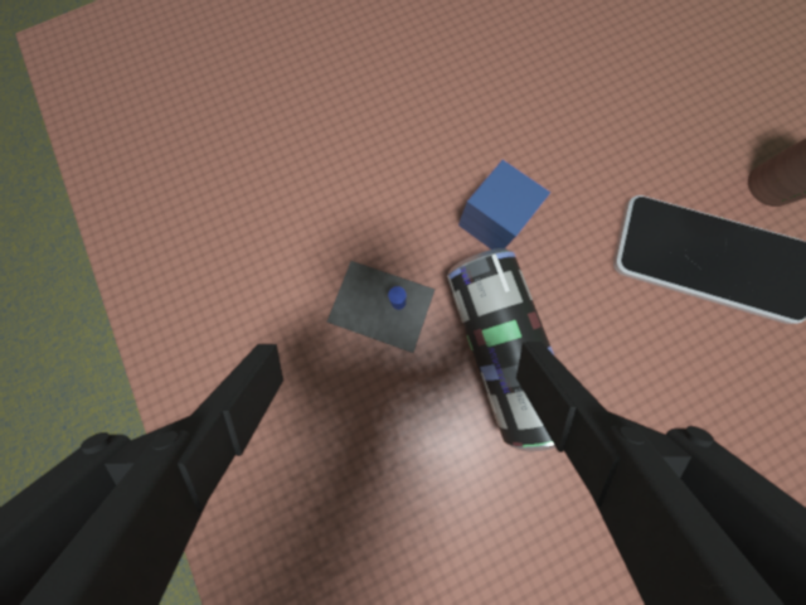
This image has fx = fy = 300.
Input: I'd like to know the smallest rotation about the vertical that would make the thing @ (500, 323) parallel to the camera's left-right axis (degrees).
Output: 73°
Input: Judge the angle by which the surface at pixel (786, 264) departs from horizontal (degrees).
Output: 0°
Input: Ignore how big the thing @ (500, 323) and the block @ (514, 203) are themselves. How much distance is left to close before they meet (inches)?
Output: 0.3 inches
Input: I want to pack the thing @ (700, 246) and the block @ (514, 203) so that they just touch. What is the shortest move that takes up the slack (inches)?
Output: 3.1 inches
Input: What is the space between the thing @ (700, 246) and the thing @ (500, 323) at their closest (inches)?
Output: 3.6 inches
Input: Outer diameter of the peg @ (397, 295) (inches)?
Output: 0.5 inches
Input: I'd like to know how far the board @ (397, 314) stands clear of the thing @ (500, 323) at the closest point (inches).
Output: 0.5 inches
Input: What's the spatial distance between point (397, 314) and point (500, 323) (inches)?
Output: 3.3 inches
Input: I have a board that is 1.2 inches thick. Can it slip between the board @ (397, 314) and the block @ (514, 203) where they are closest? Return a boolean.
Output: true
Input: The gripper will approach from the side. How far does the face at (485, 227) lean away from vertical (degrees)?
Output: 0°
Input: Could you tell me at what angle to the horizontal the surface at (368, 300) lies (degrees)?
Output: 0°
